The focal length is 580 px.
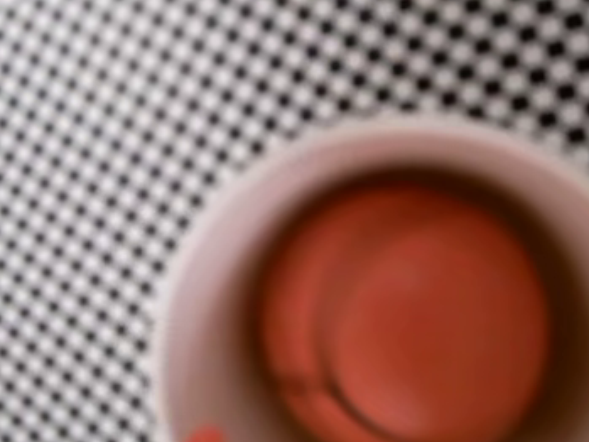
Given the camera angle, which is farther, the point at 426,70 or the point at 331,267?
the point at 426,70

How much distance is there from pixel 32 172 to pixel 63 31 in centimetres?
5.8

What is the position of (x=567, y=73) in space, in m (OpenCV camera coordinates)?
(0.087, -0.047, 0.182)

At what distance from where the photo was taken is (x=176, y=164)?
0.22 m

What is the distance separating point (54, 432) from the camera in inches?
9.63

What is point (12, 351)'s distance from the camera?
9.68 inches

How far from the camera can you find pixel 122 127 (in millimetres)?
223

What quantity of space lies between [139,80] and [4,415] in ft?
0.49

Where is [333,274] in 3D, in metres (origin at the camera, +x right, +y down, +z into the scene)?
(0.010, 0.014, 0.155)

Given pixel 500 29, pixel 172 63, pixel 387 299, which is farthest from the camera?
pixel 172 63

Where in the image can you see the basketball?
[405, 324]

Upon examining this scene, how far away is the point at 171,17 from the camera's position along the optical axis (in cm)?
21.3

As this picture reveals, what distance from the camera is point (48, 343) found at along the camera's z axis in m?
0.24

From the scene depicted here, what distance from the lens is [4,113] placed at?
0.772 ft

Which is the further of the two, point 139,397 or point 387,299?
point 139,397

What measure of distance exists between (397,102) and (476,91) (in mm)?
26

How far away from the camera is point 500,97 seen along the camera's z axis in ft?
0.61

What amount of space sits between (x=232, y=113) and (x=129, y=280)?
77mm
